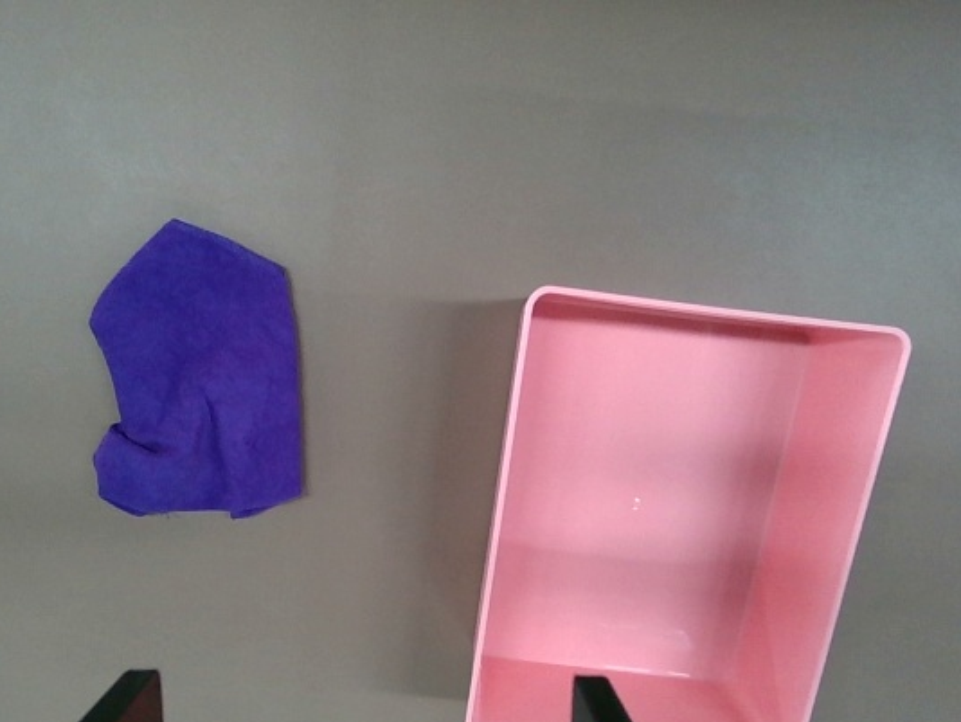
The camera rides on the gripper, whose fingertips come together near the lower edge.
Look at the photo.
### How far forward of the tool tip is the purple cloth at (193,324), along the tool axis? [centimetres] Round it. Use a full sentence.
The purple cloth at (193,324) lies ahead of the gripper tips, along the gripper axis, by 38 cm.

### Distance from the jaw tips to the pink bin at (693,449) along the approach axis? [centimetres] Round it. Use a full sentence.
The along-axis distance from the fingertips to the pink bin at (693,449) works out to 38 cm.

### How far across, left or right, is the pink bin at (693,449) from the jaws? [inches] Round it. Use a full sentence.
Taken left-right from the claw, the pink bin at (693,449) is located 9 in to the right.

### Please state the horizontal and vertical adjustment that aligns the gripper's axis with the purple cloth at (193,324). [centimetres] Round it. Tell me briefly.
It's 16 cm to the left and 10 cm up.

